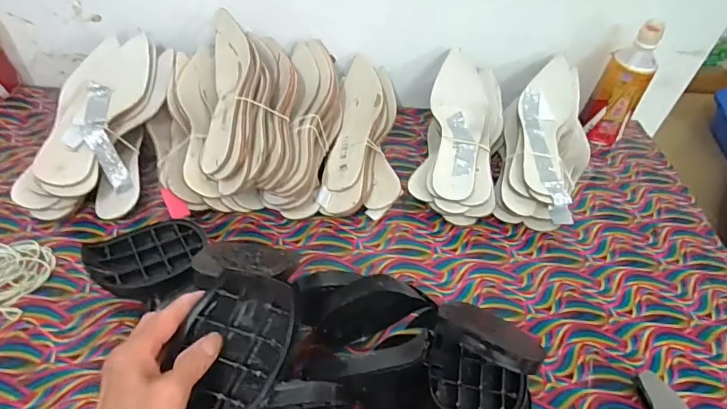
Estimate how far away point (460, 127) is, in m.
0.642
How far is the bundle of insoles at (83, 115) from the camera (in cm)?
62.0
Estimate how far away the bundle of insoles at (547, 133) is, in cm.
67.7
